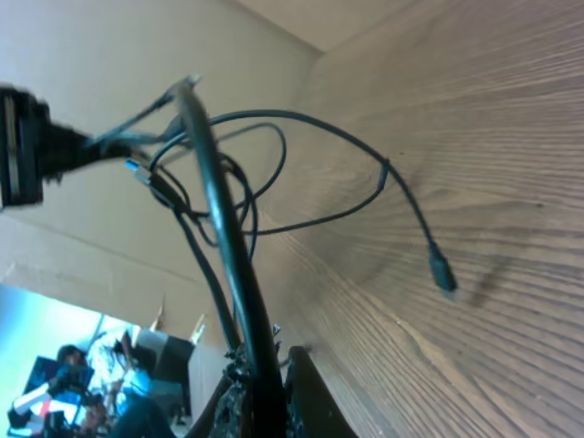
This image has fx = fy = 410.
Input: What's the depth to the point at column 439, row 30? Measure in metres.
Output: 0.473 metres.
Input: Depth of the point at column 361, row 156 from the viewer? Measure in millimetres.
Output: 540 millimetres.
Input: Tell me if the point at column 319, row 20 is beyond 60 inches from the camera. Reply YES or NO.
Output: NO.
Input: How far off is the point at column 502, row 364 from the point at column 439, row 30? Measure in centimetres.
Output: 38.0 centimetres.
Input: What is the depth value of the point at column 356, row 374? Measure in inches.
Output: 15.1 inches.
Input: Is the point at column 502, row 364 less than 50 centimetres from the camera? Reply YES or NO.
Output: YES.
